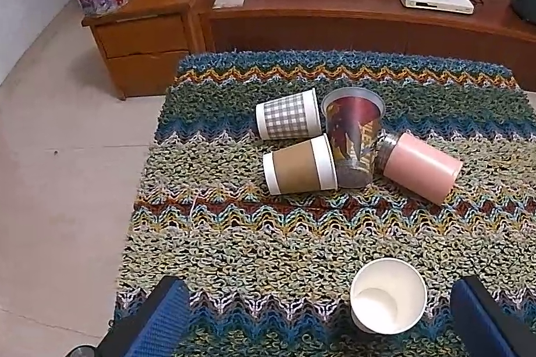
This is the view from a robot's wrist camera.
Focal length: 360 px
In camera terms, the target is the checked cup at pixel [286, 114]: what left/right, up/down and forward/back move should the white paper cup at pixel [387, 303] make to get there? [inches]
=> left 4.4, up 8.4, forward 5.0
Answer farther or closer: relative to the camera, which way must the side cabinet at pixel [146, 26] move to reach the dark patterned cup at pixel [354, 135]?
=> closer
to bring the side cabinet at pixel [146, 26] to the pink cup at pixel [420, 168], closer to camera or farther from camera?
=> closer
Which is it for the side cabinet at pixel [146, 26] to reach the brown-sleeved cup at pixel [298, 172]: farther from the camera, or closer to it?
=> closer
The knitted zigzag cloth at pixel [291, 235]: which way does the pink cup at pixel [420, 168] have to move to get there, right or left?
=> left
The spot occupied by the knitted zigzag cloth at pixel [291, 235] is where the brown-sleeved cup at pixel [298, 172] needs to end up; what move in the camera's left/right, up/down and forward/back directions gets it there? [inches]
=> left 0.4, down 3.0, forward 0.4
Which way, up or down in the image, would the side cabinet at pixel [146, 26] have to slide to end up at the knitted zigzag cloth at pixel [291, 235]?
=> down
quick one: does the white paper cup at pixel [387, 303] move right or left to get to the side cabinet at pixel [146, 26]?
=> left
